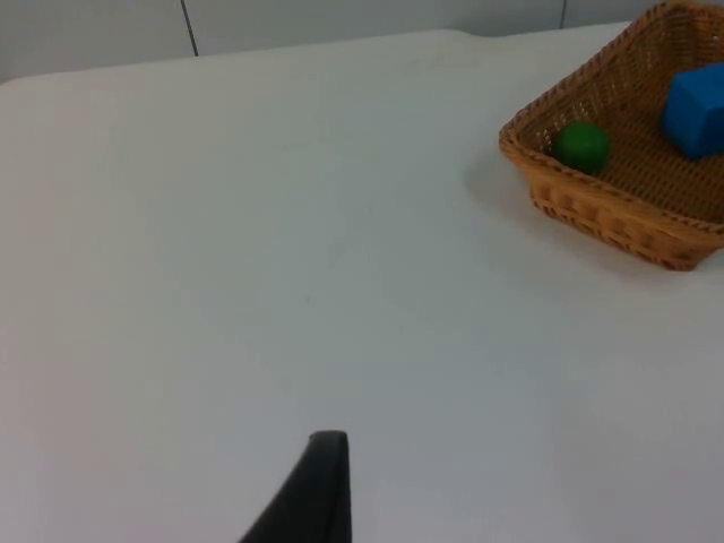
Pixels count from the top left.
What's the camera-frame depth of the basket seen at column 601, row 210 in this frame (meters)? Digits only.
0.495

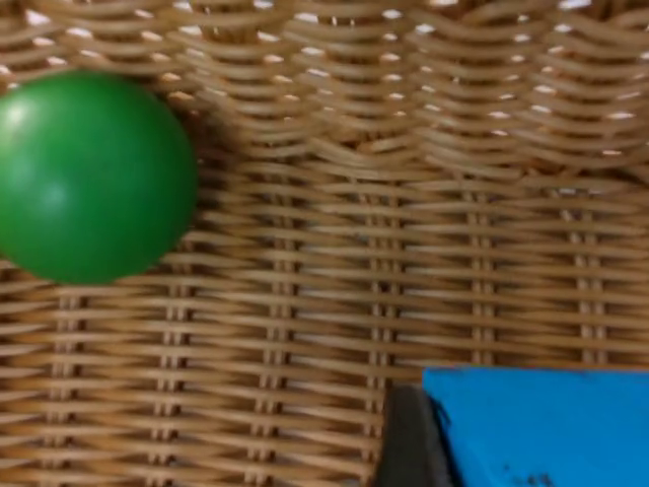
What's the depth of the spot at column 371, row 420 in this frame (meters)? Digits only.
0.169

